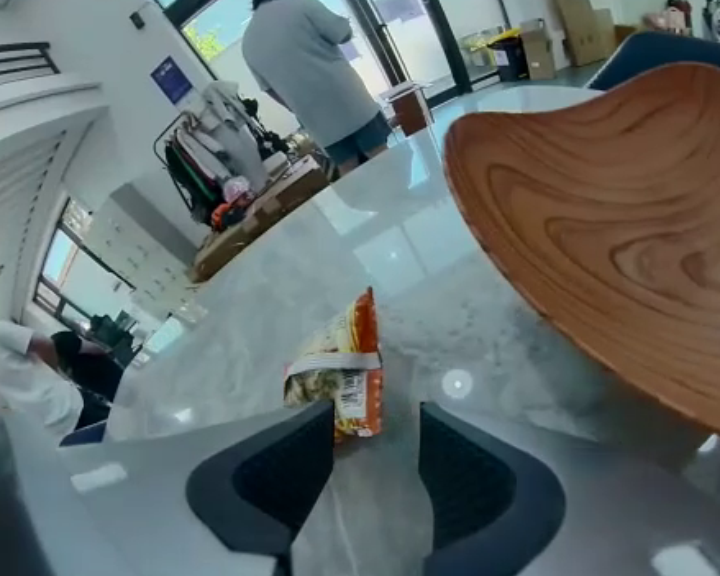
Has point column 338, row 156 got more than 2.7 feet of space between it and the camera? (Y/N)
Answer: Y.
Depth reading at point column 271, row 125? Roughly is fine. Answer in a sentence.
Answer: The camera is 8 feet from point column 271, row 125.
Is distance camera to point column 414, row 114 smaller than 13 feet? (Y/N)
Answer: Y.
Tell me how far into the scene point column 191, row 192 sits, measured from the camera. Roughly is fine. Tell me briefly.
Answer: About 7 feet.
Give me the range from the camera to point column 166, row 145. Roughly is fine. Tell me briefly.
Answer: Maybe 6 feet.
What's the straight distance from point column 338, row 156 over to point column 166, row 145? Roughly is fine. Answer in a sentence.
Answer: I'd say 7 feet.
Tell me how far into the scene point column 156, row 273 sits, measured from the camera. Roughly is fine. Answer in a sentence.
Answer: It's about 9 feet away.
